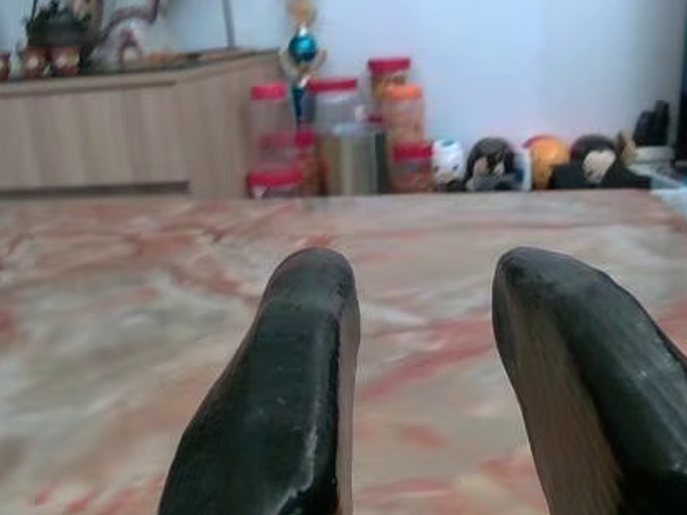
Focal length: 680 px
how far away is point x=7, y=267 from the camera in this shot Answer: It's about 69.7 centimeters away.
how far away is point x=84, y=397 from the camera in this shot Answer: It's about 42.6 centimeters away.
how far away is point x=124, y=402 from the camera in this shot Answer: It's about 41.5 centimeters away.
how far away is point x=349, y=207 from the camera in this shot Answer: It's about 83.1 centimeters away.
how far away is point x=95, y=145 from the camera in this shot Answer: It's about 101.9 centimeters away.
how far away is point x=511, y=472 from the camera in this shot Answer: It's about 32.8 centimeters away.
